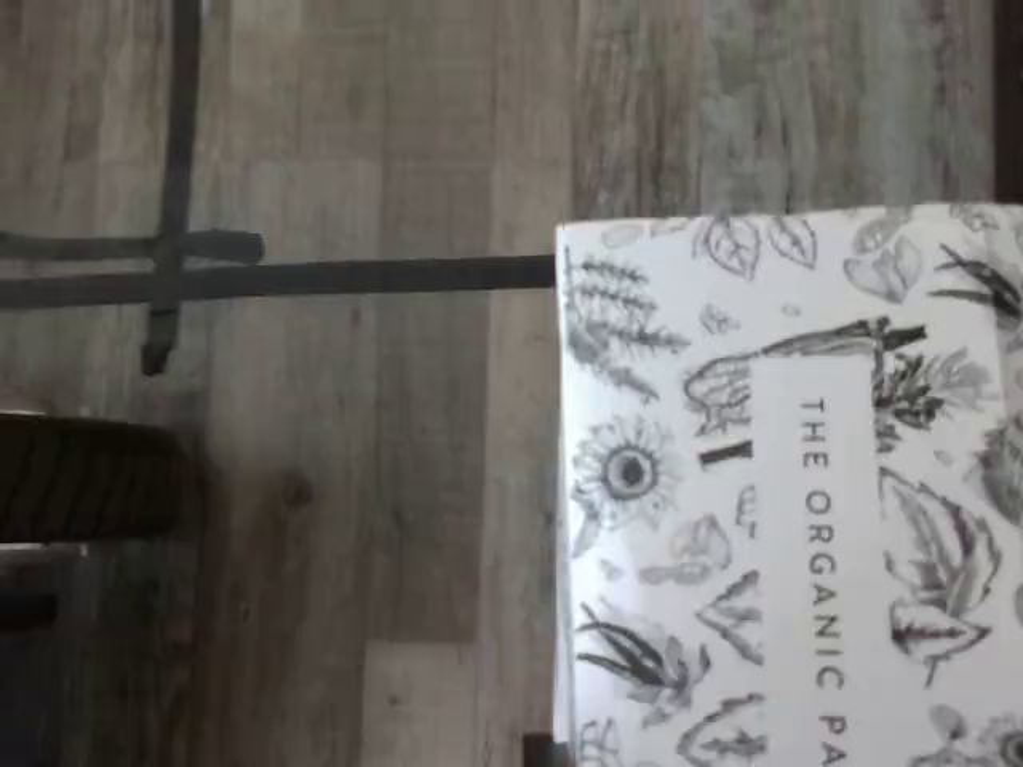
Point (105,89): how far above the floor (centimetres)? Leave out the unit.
0.0
